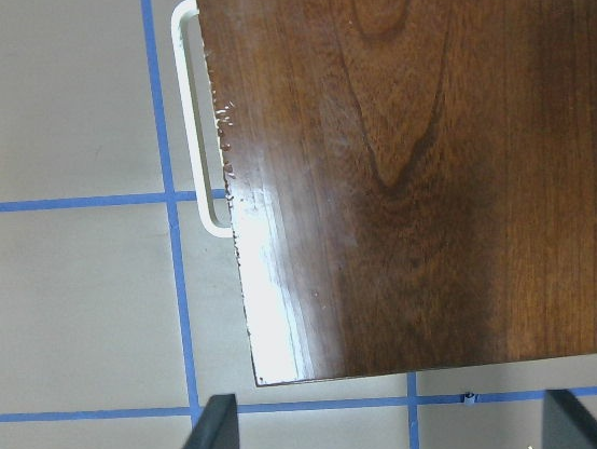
(1) Left or right of the claw is the metal handle at pixel (185, 11)?
Solution: Left.
(2) Give me the depth of the metal handle at pixel (185, 11). [m]
Solution: 0.344 m.
(3) Vertically, in the gripper's view, how far is the metal handle at pixel (185, 11) from the jaws' center line? [m]
Solution: 0.181 m up.
